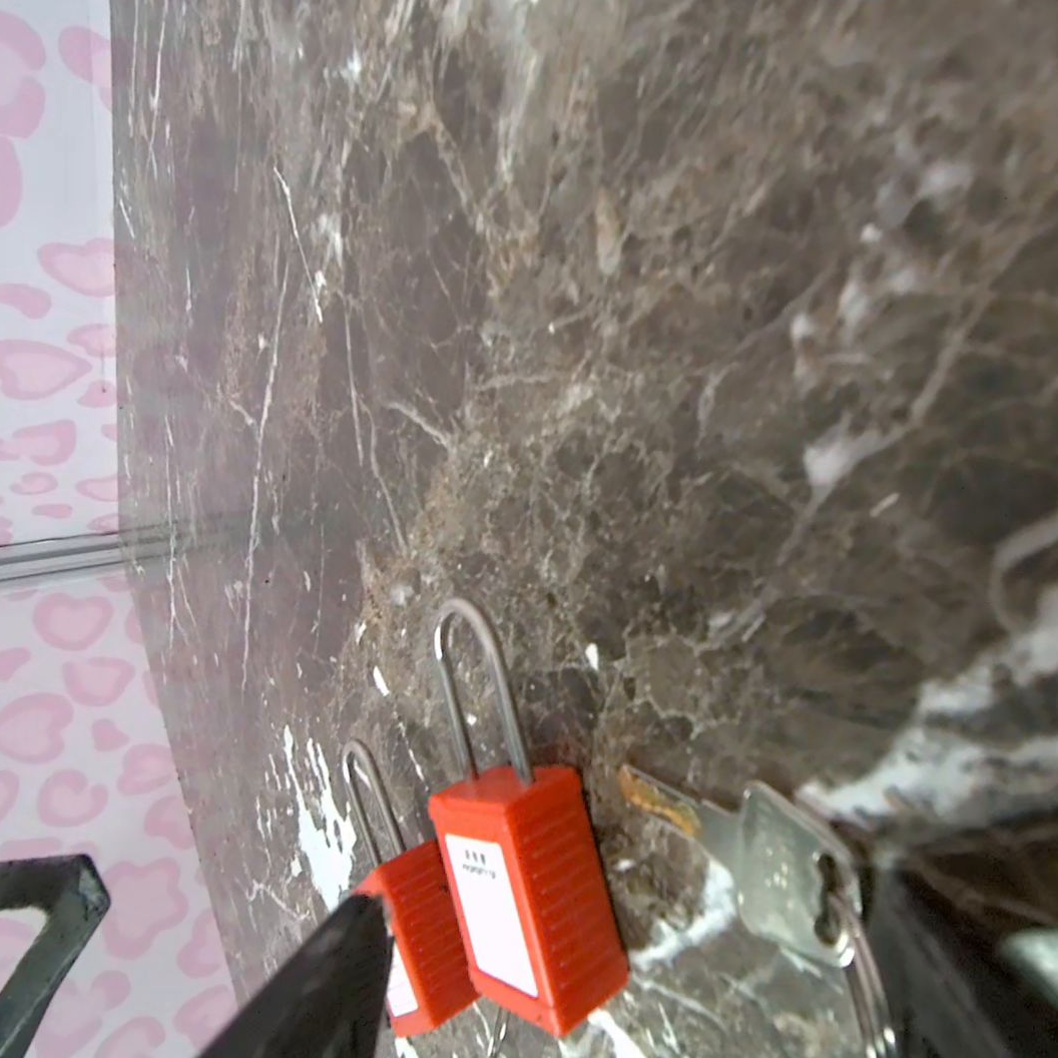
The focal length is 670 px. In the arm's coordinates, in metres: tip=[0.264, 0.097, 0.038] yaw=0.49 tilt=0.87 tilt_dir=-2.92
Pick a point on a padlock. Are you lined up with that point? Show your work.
Padlock: at (514, 823)
Spot straight below the gripper: (754, 835)
Error right in the image ≈ -0.046 m
Error up in the image ≈ -0.013 m
Image right, in the arm's axes = (cos(yaw), sin(yaw)) = (cos(0.49), sin(0.49)) = (0.882, 0.471)
Image up, in the arm's axes = (-sin(yaw), cos(yaw)) = (-0.471, 0.882)
Move = error right × image right + error up × image up = -0.046 × (0.882, 0.471) + (-0.013) × (-0.471, 0.882) = (-0.034, -0.033) m
Target = tip + move = (0.264, 0.097) + (-0.034, -0.033) = (0.230, 0.064) m
Length of the move = √((-0.034)² + (-0.033)²) = 0.047 m
Lined up (within 0.02 m)? 0.047 ≥ 0.02, so no
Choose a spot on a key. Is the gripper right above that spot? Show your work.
Key: at (781, 852)
Spot straight below the gripper: (754, 835)
Error right in the image ≈ 0.006 m
Error up in the image ≈ 0.000 m
Image right, in the arm's axes = (cos(yaw), sin(yaw)) = (cos(0.49), sin(0.49)) = (0.882, 0.471)
Image up, in the arm's axes = (-sin(yaw), cos(yaw)) = (-0.471, 0.882)
Move = error right × image right + error up × image up = 0.006 × (0.882, 0.471) + 0.000 × (-0.471, 0.882) = (0.005, 0.003) m
Target = tip + move = (0.264, 0.097) + (0.005, 0.003) = (0.269, 0.100) m
Length of the move = √(0.005² + 0.003²) = 0.006 m
Lined up (within 0.02 m)? 0.006 < 0.02, so yes
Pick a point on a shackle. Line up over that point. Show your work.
Shackle: at (461, 609)
Spot straight below the gripper: (754, 835)
Error right in the image ≈ -0.074 m
Error up in the image ≈ 0.020 m
Image right, in the arm's axes = (cos(yaw), sin(yaw)) = (cos(0.49), sin(0.49)) = (0.882, 0.471)
Image up, in the arm's axes = (-sin(yaw), cos(yaw)) = (-0.471, 0.882)
Move = error right × image right + error up × image up = -0.074 × (0.882, 0.471) + 0.020 × (-0.471, 0.882) = (-0.075, -0.017) m
Target = tip + move = (0.264, 0.097) + (-0.075, -0.017) = (0.189, 0.080) m
Length of the move = √((-0.075)² + (-0.017)²) = 0.077 m
Lined up before the move (within 0.02 m)? 0.077 ≥ 0.02, so no
